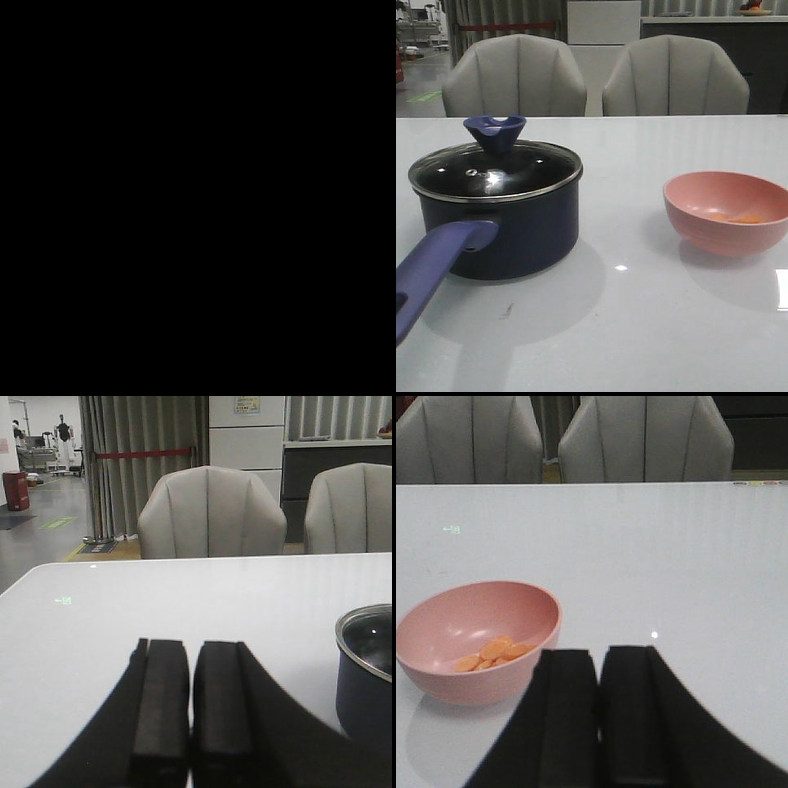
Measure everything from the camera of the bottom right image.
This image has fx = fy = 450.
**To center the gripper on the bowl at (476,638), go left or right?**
left

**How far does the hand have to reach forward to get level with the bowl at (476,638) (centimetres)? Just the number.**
26.6

